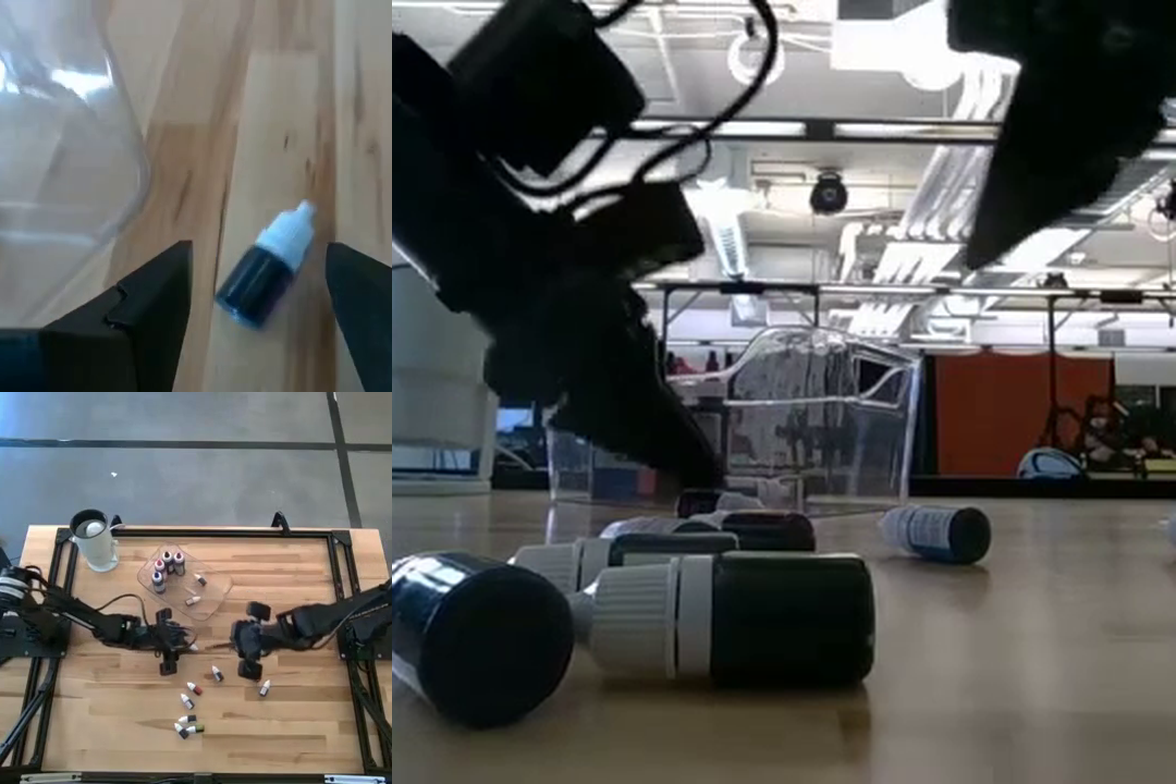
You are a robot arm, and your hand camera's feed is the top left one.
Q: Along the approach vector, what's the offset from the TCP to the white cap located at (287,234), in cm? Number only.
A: 1.5
